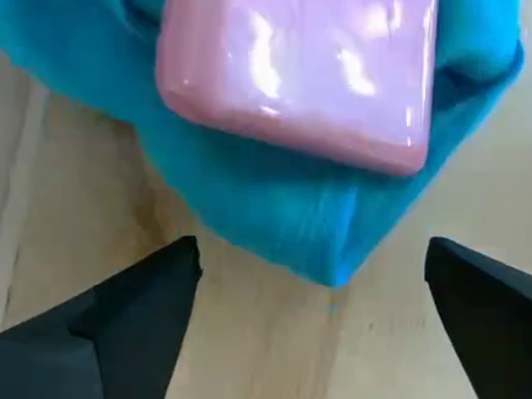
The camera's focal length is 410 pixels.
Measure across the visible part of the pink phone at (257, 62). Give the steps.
Actual size ≈ 5.2 cm
Edge pixels: (158, 57), (431, 72)
Size in pixels = sqrt((431 - 158)^2 + (72 - 57)^2) = 273 px
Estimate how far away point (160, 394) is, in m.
0.083
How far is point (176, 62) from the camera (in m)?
0.066
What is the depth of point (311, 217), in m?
0.085
